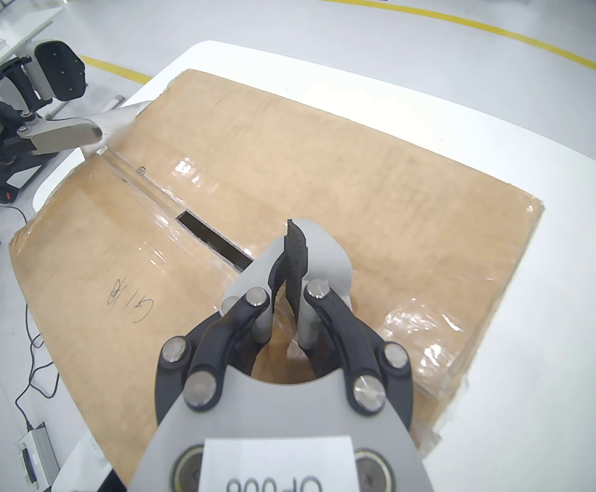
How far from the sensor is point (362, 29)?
143.7 centimetres

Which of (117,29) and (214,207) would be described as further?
(117,29)

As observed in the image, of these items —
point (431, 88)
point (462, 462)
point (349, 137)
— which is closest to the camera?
point (349, 137)

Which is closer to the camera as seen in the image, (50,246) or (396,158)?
(396,158)

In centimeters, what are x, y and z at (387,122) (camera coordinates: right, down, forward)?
(15.4, -18.4, 34.9)

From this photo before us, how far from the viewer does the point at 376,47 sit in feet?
4.390

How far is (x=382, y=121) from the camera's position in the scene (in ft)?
1.153

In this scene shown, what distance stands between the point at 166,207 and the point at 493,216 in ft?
0.641

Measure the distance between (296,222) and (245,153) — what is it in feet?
0.253

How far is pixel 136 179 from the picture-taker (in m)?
0.168

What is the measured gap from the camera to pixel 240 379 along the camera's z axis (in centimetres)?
6.0

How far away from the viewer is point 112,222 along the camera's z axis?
0.510 feet

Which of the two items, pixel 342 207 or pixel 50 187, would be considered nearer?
pixel 342 207

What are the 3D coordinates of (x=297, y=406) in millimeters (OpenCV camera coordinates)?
(2, 42, 54)

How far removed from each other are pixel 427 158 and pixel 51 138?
26.3 cm

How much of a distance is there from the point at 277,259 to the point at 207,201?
0.236ft

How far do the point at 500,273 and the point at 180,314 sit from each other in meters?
0.164

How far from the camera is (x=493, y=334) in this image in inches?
8.66

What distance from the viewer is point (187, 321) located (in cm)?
11.9

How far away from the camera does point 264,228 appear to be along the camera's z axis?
0.433 ft

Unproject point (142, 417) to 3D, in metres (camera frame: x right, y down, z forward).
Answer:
(-0.073, 0.088, 0.103)

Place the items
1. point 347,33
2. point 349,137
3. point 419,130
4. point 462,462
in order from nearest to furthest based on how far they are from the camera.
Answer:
1. point 349,137
2. point 462,462
3. point 419,130
4. point 347,33

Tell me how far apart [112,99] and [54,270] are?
2.251 metres
